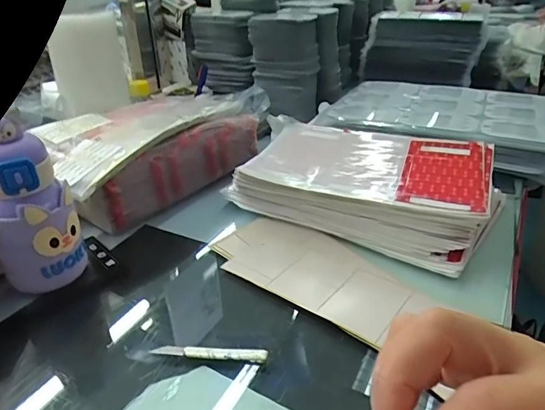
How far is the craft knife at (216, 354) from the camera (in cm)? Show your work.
Opposite edges: (149, 351), (267, 356)
Real size parallel to the image plane: about 11.1 cm
Apparent size = sqrt((267 - 149)^2 + (356 - 351)^2) = 118 px
Focal length: about 440 px
Distance from the camera = focal length * real size / apparent size = 440 * 11.1 / 118 = 41.4 cm
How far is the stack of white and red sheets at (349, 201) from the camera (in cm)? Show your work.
Opposite edges: (269, 143), (495, 219)
Real size parallel to the image plane: about 34.2 cm
Apparent size = sqrt((495 - 269)^2 + (219 - 143)^2) = 238 px
Distance from the camera = focal length * real size / apparent size = 440 * 34.2 / 238 = 63.2 cm
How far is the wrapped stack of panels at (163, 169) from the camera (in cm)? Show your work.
Opposite edges: (48, 151), (269, 99)
Real size parallel to the image plane: about 37.4 cm
Apparent size = sqrt((269 - 48)^2 + (151 - 99)^2) = 227 px
Distance from the camera = focal length * real size / apparent size = 440 * 37.4 / 227 = 72.5 cm
